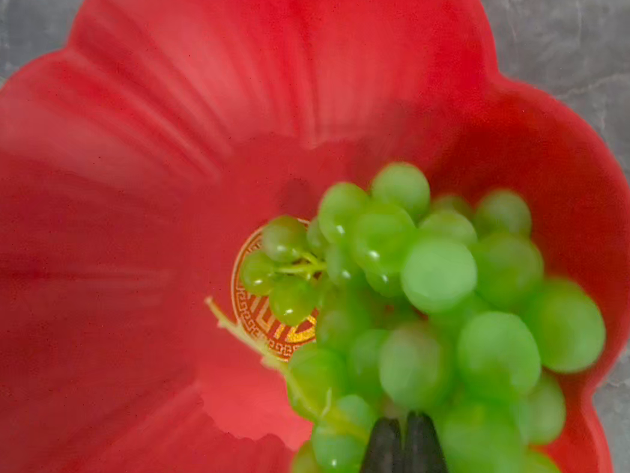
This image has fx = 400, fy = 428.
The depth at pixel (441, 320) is 100 mm.
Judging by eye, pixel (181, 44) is 173 mm from the camera.
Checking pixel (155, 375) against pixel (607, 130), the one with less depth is pixel (607, 130).
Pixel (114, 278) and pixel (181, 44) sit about 107 mm from each other.
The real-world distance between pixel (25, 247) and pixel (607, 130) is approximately 247 mm.
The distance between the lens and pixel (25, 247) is 208 mm.
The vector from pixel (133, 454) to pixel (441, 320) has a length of 166 mm.
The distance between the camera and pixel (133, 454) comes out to 206 mm.
